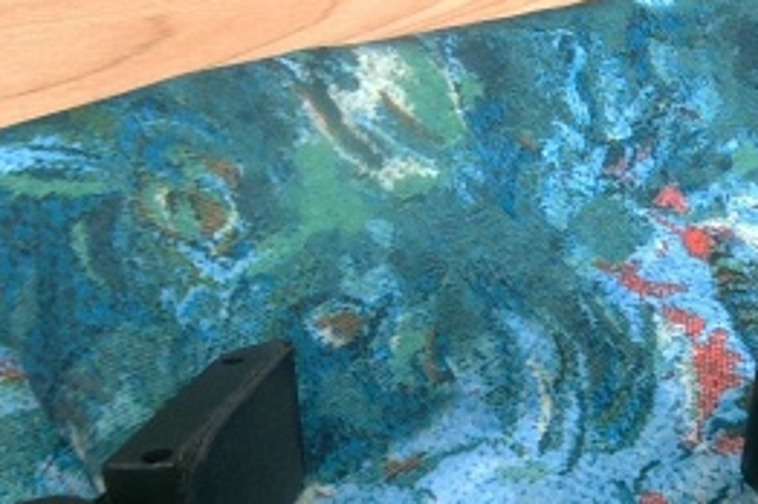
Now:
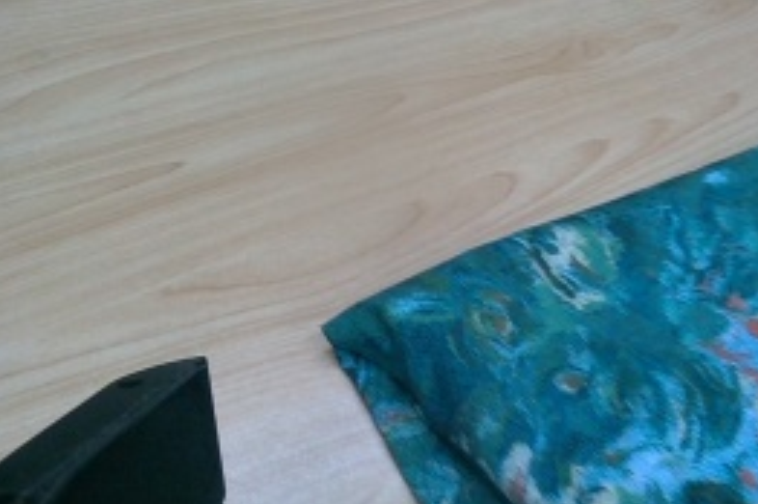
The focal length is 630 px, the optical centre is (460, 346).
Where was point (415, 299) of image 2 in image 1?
[32, 149]
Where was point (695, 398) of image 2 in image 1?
[574, 360]
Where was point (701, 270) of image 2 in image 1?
[617, 143]
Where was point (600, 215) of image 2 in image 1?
[448, 36]
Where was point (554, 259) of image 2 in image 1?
[349, 98]
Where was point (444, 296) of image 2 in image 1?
[96, 149]
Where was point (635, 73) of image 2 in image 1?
out of view
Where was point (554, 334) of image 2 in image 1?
[318, 235]
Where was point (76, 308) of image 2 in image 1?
out of view
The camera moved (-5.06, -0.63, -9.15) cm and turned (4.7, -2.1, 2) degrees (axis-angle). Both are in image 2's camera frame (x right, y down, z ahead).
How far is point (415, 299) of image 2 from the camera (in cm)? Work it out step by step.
Match in image 1: (32, 149)
Lens distortion: small
Without the rotation = (32, 149) rotated by (-4.7, 2.1, -2) degrees = (68, 222)
Shift in x = 68 - 415 = -347 px
Pixels from centre = 68 - 460 = -392 px
Depth = (focal length * move right - pixels from centre * move ahead) / shift = (630 * (-5.06) - (-392) * (-9.15)) / (-347) = (-3187.8 - 3586.8) / (-347) = -6774.6 / (-347) = 19.5 cm
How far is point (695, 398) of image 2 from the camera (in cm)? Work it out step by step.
Match in image 1: (574, 360)
Lens distortion: small
Without the rotation = (574, 360) rotated by (-4.7, 2.1, -2) degrees = (600, 408)
Shift in x = 600 - 695 = -95 px
Pixels from centre = 600 - 460 = 140 px
Depth = (focal length * move right - pixels from centre * move ahead) / shift = (630 * (-5.06) - 140 * (-9.15)) / (-95) = (-3187.8 - (-1281)) / (-95) = -1906.8 / (-95) = 20.1 cm
